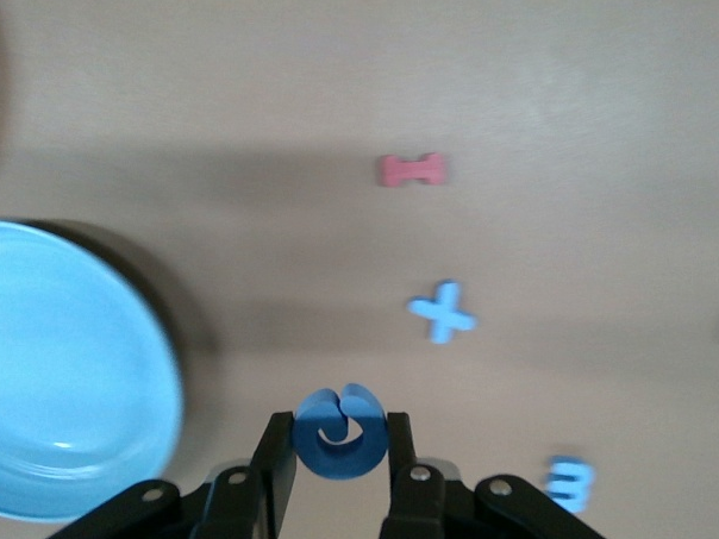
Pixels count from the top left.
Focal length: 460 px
The spot at column 520, row 244 is less than 0.12 meters from camera, true? Write 1 for yes and 0 for no.
0
Does the gap between the lens and the spot at column 698, row 352 exceed 0.16 meters? Write 1 for yes and 0 for no.
1
dist the spot at column 520, row 244 to the spot at column 437, row 344, in m?
0.076 meters
